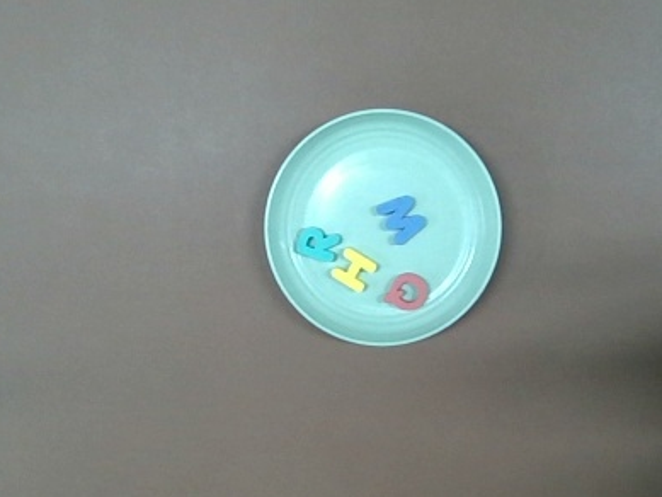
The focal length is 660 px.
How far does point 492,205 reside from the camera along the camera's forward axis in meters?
0.551

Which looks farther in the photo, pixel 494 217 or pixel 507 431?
pixel 507 431

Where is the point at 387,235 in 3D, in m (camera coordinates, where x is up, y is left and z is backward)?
(0.010, -0.049, -0.580)

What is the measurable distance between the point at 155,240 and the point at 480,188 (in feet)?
0.955

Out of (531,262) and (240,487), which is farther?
(240,487)

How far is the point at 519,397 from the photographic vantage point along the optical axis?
588 millimetres

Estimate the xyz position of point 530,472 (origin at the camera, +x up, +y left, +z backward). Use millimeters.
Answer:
(-208, -186, -594)

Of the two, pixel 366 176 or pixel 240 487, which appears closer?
pixel 366 176

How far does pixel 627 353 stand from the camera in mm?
576

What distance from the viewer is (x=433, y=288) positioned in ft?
1.904

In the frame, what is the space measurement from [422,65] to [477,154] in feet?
0.286

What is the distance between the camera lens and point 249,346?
606mm

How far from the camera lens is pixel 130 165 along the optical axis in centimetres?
59.8

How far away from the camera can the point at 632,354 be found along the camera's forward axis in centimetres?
57.6

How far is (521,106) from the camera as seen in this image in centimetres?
56.5

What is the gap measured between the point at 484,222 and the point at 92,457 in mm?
432

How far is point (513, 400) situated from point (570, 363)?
6.1 centimetres

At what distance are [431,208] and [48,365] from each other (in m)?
0.388

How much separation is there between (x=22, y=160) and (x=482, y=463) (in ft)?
1.653

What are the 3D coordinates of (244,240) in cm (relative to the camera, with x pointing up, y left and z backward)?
(0.6, 7.7, -59.6)

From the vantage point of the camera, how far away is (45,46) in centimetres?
59.4
